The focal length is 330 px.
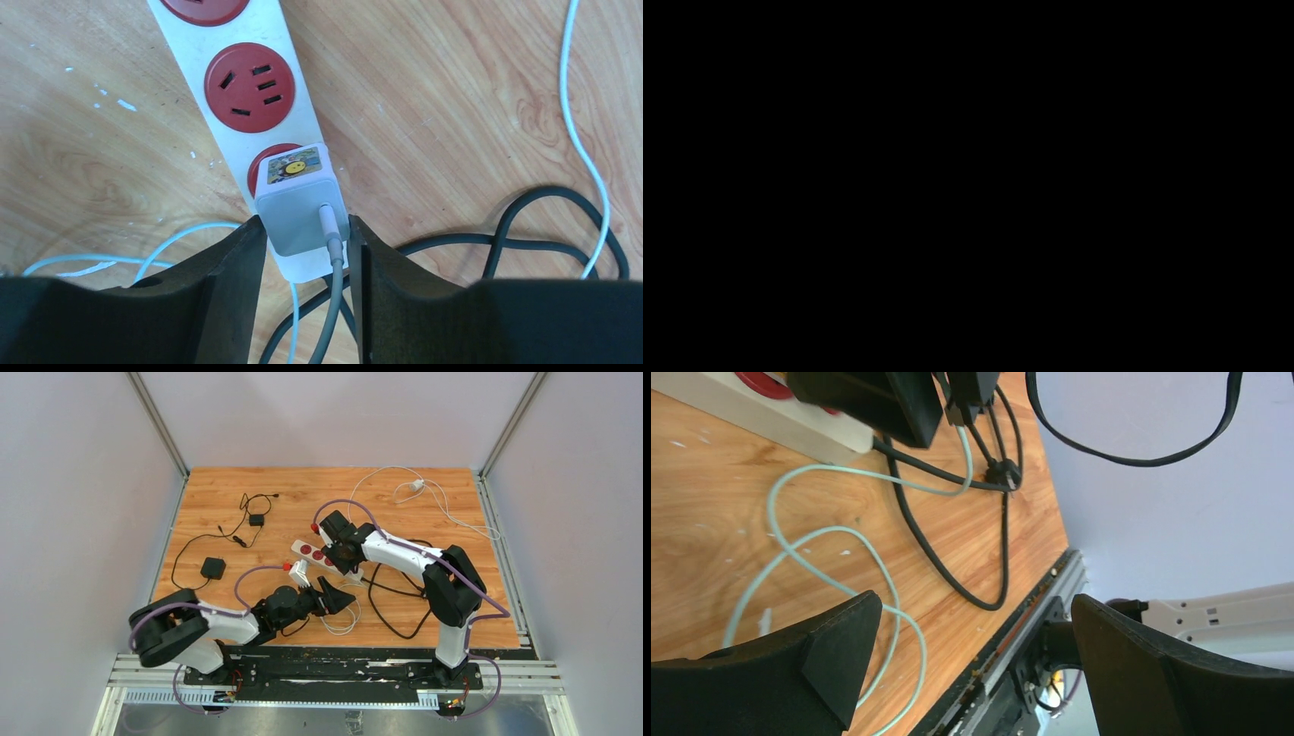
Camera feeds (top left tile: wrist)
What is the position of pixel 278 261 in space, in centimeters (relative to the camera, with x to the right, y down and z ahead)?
(-2.1, 4.3, 17.2)

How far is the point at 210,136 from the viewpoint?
0.170 meters

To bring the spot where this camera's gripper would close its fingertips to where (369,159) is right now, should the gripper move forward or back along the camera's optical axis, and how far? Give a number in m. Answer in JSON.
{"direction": "forward", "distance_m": 0.043}

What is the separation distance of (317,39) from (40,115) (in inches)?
5.36

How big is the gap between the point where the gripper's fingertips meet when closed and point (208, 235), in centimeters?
7.9

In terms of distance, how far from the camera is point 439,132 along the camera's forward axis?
0.192 metres

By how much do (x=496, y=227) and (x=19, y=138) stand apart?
28.7 cm

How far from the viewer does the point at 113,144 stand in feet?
0.537

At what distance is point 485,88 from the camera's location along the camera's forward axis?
184 millimetres

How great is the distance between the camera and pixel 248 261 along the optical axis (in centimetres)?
11.7

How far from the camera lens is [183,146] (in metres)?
0.170

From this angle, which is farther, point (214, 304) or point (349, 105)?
point (349, 105)

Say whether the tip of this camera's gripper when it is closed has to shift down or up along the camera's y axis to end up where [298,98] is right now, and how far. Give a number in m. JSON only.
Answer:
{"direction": "up", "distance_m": 0.055}

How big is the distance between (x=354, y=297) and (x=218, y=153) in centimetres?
10.2

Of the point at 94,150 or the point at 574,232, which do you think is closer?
the point at 94,150

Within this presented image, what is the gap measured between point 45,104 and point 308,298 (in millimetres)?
189

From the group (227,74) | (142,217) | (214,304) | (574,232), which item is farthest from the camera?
(574,232)

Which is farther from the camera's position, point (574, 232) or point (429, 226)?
point (574, 232)

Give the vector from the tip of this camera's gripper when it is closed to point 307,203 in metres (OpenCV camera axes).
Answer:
(0.002, -0.011, -0.026)

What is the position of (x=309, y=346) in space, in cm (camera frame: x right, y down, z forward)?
(-0.8, 13.1, 25.6)

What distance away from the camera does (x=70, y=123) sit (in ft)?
0.511

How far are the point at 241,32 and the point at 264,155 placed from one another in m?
0.051

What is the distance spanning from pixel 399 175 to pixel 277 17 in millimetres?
117

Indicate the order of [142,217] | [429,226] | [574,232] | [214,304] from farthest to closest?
[574,232]
[429,226]
[142,217]
[214,304]

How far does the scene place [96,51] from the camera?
14.5 centimetres

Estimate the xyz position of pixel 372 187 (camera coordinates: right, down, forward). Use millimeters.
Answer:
(34, 4, 201)

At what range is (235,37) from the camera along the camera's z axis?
12.5 centimetres
